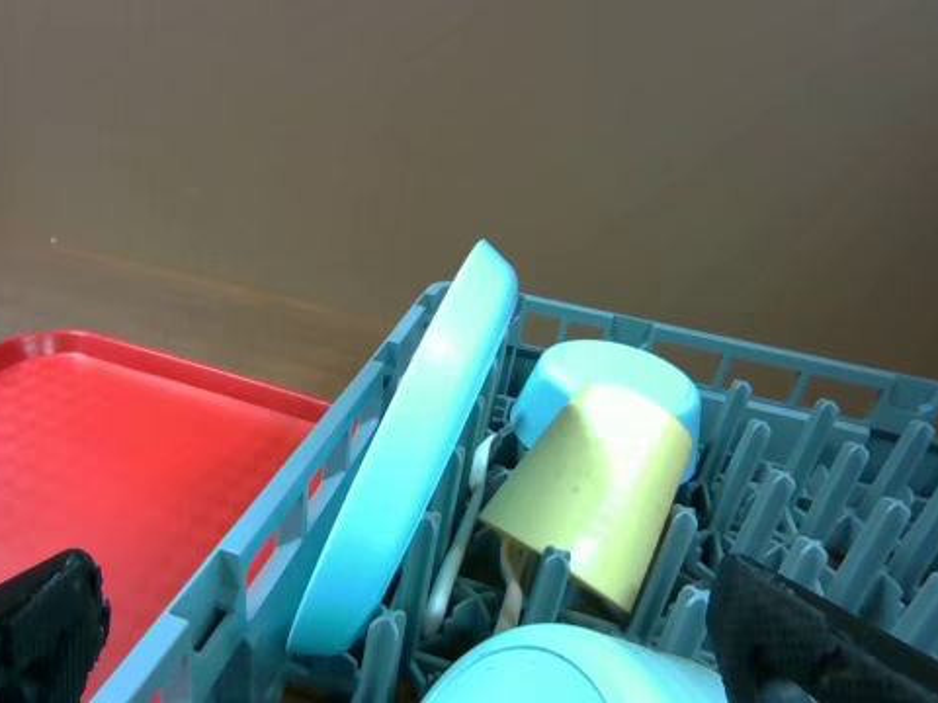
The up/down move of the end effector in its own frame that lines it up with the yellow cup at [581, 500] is 9.3 cm down.
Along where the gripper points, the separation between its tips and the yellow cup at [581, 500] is 13.9 cm.
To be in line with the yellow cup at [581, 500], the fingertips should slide 7.2 cm to the right.
